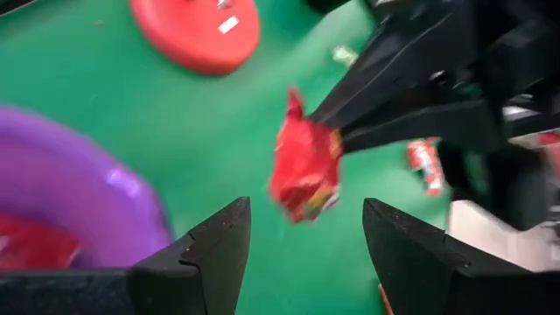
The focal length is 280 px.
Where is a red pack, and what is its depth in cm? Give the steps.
Pixel: (308, 152)
Endpoints: (274, 153), (339, 161)
Apparent size = sqrt((339 - 274)**2 + (161 - 153)**2) = 65 px
Physical size ~ 3.0 cm
Depth = focal length * physical size / apparent size = 280 * 3.0 / 65 = 12.9 cm
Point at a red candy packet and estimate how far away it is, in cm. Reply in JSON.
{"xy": [38, 248], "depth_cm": 17.7}
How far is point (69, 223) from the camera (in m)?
0.185
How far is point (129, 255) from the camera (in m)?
0.150
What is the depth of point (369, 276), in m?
0.435
